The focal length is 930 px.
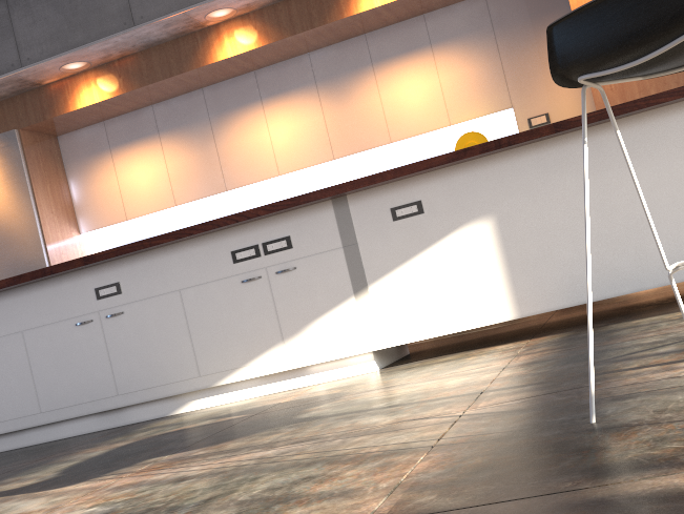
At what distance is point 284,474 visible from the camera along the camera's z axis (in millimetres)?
2192

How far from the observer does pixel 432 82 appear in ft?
24.0

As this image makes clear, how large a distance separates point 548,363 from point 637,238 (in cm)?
137

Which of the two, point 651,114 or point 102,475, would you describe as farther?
point 651,114

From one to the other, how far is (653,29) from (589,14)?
13cm

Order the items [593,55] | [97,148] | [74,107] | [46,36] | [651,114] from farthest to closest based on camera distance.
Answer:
[97,148], [74,107], [46,36], [651,114], [593,55]

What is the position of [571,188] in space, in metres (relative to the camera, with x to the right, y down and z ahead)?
(1.08, -0.32, 4.44)

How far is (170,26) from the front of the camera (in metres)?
7.03

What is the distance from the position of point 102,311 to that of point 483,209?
218 cm

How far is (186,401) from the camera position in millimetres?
5090

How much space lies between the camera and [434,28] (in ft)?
24.0

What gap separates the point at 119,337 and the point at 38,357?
54cm

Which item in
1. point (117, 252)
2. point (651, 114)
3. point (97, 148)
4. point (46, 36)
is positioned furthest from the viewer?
point (97, 148)

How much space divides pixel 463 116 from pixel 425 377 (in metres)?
3.85

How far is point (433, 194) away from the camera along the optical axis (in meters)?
4.63

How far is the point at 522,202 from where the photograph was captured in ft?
14.8

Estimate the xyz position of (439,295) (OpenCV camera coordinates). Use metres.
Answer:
(0.48, 0.19, 4.63)

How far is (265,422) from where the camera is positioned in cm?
353

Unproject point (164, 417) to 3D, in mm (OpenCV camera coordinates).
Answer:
(-973, 881, 5051)

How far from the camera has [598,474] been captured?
147cm

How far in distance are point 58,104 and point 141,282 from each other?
10.3 ft

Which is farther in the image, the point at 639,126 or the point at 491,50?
the point at 491,50

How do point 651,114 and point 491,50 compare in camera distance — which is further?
point 491,50
